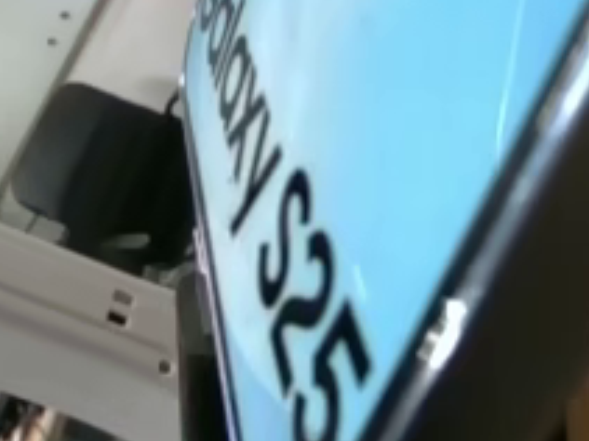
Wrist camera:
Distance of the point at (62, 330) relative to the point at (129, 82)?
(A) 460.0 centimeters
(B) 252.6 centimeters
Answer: B
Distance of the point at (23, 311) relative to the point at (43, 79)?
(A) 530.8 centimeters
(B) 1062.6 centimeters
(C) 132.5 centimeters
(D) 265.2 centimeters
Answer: D
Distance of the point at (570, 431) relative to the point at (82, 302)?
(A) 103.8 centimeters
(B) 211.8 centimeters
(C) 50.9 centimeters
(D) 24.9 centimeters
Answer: D
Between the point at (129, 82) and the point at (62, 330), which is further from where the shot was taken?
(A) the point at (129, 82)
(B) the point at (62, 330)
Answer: A
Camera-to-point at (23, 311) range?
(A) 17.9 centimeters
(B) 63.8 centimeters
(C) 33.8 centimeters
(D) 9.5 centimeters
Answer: C
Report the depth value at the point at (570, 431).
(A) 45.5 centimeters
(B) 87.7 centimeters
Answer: A
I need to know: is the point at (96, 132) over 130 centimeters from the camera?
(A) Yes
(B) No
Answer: A
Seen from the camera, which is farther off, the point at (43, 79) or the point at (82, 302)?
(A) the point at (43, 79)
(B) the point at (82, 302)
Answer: A
